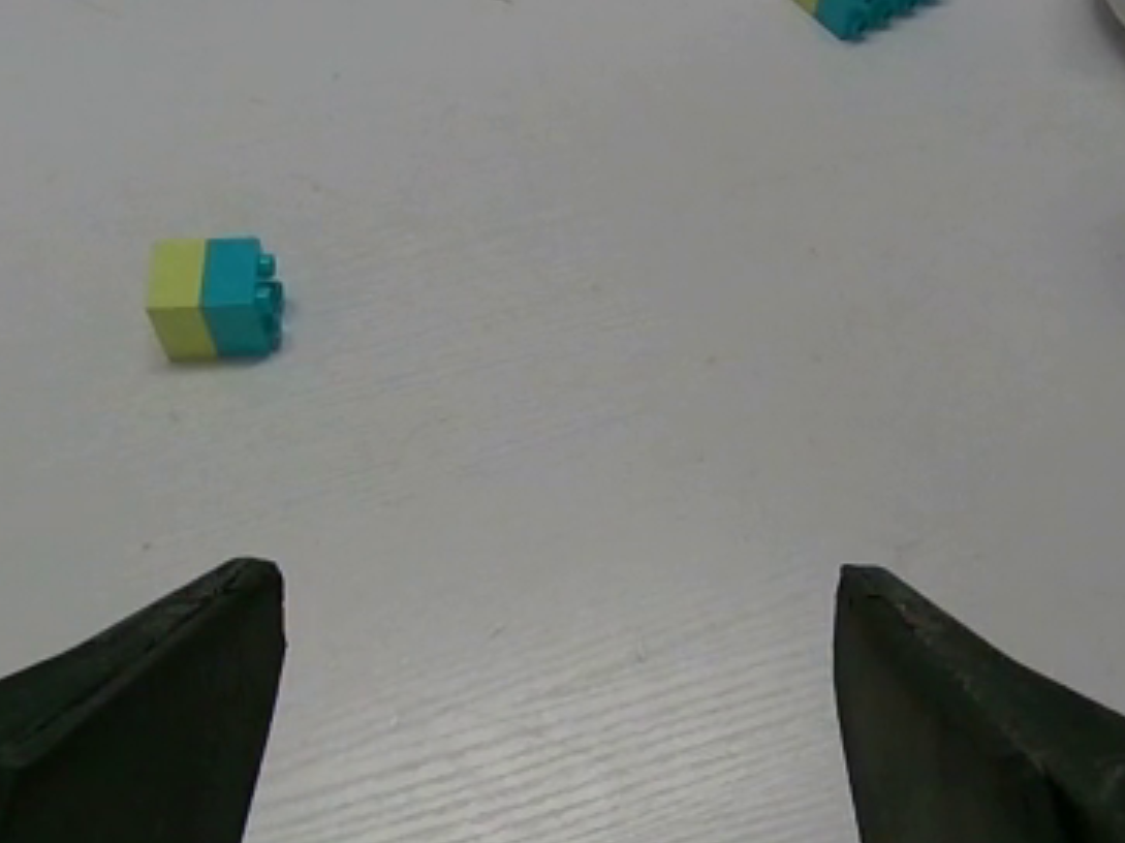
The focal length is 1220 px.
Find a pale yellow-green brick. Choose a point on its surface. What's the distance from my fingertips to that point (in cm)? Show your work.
Where the fingertips would meet: pixel (552, 586), depth ≈ 14.9 cm
Pale yellow-green brick: pixel (175, 314), depth ≈ 43.7 cm
Forward = object depth - fingertip depth = 43.7 - 14.9 = 28.8 cm
Right of the fingertips ≈ -14.6 cm
Down from the fingertips ≈ -6.5 cm
Straight-line distance = √(forward² + right² + down²) = √(28.8² + (-14.6)² + (-6.5)²) = 32.9 cm
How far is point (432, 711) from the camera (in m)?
0.392
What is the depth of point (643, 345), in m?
0.469
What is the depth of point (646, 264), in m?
0.489
